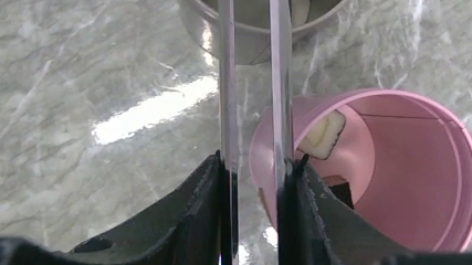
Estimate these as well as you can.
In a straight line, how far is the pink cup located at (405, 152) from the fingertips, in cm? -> 16.9 centimetres.
